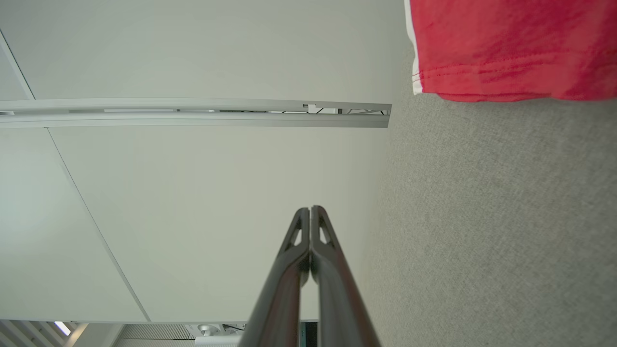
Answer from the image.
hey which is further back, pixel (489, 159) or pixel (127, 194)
Pixel (127, 194)
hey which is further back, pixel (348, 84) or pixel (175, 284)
Pixel (175, 284)
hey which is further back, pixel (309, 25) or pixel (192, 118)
Pixel (192, 118)
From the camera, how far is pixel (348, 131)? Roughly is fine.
71 cm
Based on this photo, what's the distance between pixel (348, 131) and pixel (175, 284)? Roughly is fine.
94 cm
